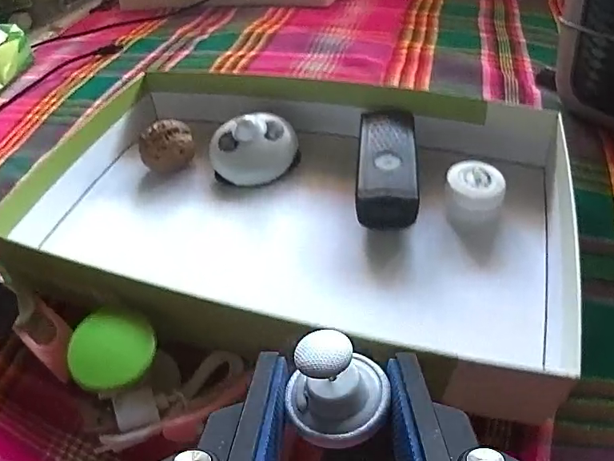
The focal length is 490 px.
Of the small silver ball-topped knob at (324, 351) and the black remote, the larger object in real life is the black remote.
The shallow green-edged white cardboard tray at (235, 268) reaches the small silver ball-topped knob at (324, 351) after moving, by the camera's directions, 3.9 cm to the right, 1.2 cm down and 10.6 cm back.
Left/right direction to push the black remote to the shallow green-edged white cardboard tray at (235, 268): left.
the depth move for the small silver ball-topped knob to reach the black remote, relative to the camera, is farther
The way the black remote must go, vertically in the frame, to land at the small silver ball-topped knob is down.
